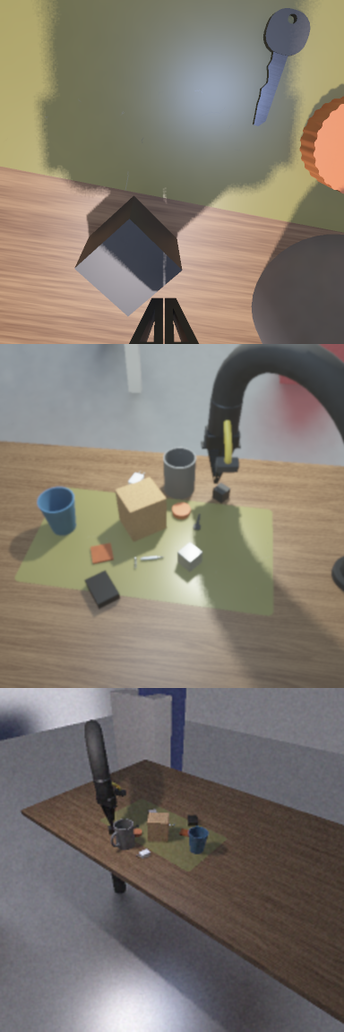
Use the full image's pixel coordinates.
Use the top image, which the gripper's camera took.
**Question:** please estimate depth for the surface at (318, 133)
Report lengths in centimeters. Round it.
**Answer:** roughly 14 centimeters

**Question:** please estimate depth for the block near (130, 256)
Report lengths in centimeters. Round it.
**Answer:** roughly 13 centimeters

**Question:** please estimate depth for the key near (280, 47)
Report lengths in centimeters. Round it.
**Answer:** roughly 14 centimeters

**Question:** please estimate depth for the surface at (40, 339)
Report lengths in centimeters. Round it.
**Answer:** roughly 17 centimeters

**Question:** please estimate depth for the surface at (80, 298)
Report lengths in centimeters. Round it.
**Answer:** roughly 17 centimeters

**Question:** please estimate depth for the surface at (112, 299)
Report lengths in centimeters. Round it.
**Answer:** roughly 14 centimeters

